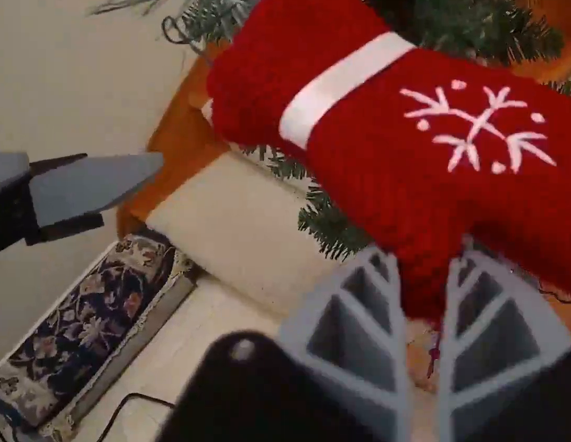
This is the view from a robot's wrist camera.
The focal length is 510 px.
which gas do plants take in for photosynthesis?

Carbon dioxide

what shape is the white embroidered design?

It's a snowflake with branching arms and small dots around it.

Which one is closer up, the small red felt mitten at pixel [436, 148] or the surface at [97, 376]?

the small red felt mitten at pixel [436, 148]

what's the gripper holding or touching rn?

It's gripping a red knitted Christmas decoration between its grey fingers.

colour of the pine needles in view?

Dark green

